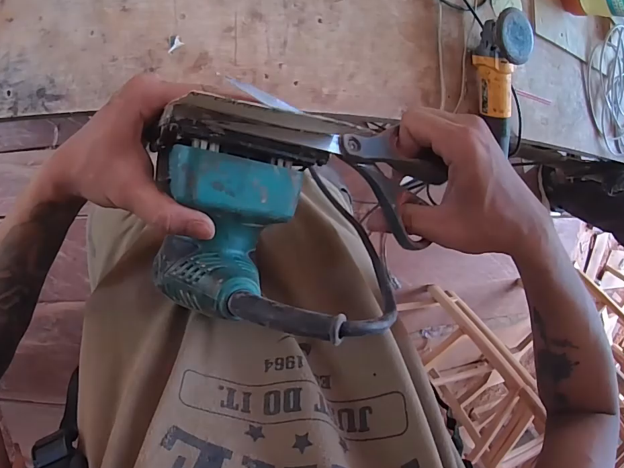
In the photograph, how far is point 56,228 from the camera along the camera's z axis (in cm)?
27.1

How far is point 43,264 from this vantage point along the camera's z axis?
28.1 centimetres

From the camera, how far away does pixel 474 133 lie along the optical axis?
0.890ft

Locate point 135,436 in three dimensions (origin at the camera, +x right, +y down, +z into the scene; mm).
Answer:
(-86, 108, 184)

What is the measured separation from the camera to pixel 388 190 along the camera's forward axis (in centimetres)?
28.6

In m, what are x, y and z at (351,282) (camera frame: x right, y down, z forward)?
(0.030, 0.035, 0.303)

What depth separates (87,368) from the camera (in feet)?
0.774

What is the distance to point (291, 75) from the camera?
557 mm

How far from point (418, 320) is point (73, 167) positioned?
1816 mm

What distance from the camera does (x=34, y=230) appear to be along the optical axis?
253mm

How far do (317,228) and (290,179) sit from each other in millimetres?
87

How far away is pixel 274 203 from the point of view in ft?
0.846

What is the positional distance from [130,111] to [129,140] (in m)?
0.019

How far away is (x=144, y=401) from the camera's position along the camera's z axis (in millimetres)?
205

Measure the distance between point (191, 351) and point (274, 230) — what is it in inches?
5.11

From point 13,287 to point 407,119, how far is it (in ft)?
1.079

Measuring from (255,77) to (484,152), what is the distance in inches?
14.58

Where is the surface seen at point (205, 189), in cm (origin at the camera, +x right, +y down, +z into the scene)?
(-6.1, -2.6, 23.4)
